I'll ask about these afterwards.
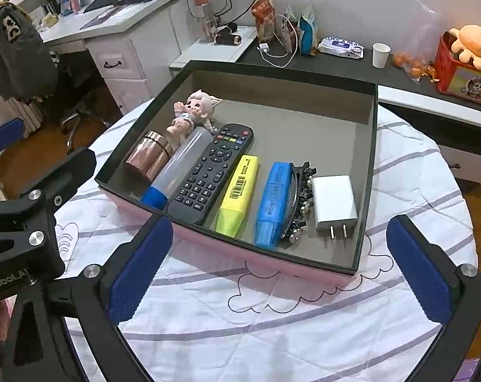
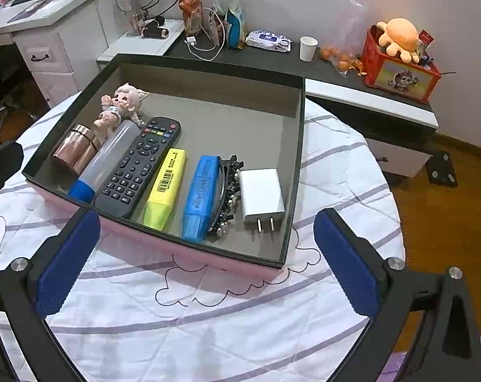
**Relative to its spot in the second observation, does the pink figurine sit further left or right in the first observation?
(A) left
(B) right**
B

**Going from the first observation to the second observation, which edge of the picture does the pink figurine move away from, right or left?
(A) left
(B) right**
B

